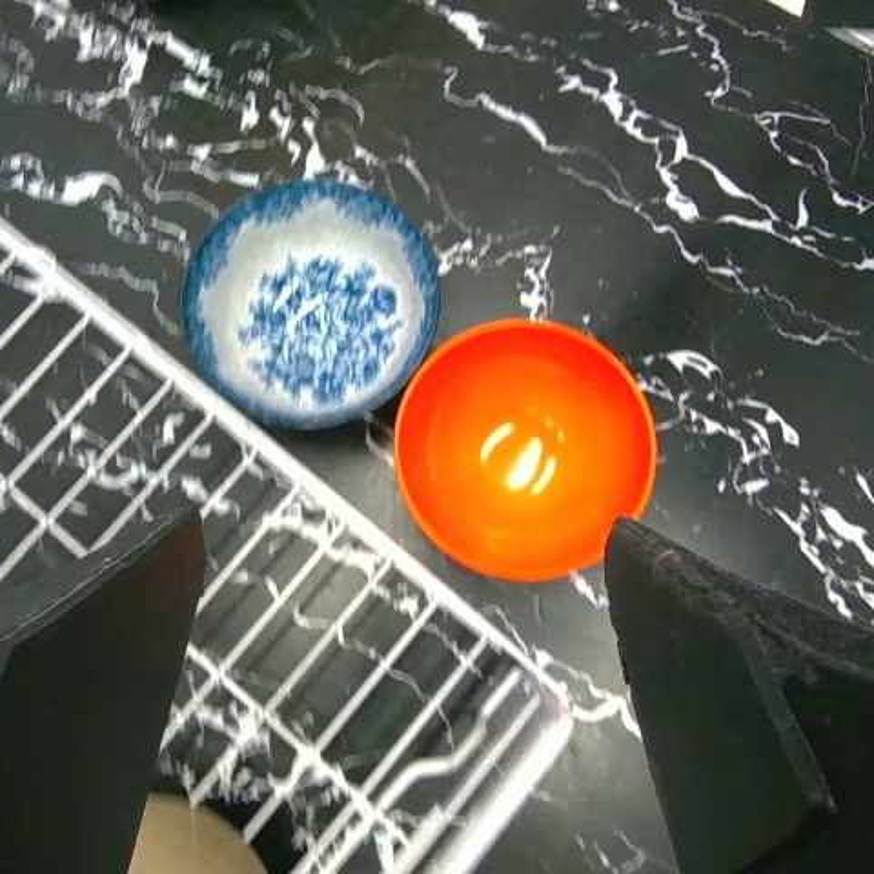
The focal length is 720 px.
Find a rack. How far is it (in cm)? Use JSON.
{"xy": [355, 709], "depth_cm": 34.1}
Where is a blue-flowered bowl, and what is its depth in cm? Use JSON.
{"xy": [310, 283], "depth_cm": 37.0}
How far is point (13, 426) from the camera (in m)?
0.374
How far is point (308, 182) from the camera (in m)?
0.333
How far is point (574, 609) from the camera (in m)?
0.348
